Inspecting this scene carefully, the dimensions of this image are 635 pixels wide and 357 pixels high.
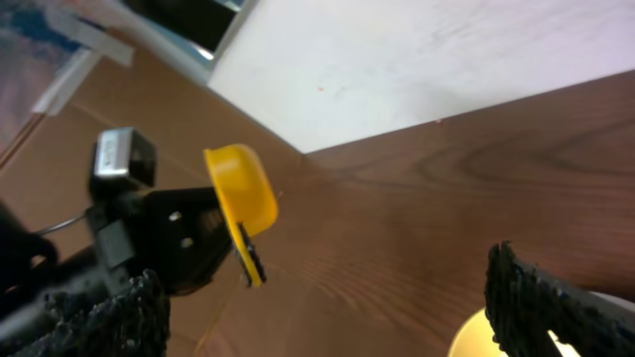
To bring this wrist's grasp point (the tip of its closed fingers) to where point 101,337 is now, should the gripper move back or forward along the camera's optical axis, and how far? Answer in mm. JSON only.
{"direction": "back", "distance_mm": 23}

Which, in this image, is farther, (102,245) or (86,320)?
(102,245)

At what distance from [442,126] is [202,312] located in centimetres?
74.5

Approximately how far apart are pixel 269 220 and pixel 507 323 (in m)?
0.142

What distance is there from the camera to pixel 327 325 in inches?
20.00

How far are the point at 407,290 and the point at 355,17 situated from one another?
1.273ft

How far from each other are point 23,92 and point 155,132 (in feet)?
0.876

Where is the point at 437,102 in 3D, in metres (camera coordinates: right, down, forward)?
(0.204, -0.123, 0.534)

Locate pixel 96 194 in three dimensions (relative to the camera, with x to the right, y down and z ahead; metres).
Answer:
(-0.156, 0.013, 0.228)

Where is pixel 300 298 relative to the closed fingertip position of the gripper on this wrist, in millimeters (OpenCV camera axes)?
(-27, 195, 510)

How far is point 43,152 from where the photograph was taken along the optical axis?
0.703m

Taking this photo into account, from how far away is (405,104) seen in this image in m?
0.578

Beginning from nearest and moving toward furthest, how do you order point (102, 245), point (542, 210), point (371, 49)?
1. point (102, 245)
2. point (542, 210)
3. point (371, 49)

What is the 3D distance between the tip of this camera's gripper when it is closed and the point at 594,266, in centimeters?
31.4

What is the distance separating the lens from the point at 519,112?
17.22 inches

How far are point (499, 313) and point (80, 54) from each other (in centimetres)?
94.1

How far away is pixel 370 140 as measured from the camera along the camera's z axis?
2.381ft

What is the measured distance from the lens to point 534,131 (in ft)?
1.322

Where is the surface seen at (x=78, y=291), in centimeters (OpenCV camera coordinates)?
(-15.0, 7.3, 20.3)

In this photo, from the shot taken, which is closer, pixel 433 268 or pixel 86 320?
pixel 86 320

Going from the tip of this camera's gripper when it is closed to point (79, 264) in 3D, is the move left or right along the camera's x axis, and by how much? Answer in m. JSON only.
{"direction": "left", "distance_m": 0.155}

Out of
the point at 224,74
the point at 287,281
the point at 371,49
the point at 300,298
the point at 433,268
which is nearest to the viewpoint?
the point at 433,268

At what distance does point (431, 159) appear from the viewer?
0.530 m

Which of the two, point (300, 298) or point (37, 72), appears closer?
point (300, 298)

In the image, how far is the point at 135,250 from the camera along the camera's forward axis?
193 mm

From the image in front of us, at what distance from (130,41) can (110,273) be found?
31.34 inches

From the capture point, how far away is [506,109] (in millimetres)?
459
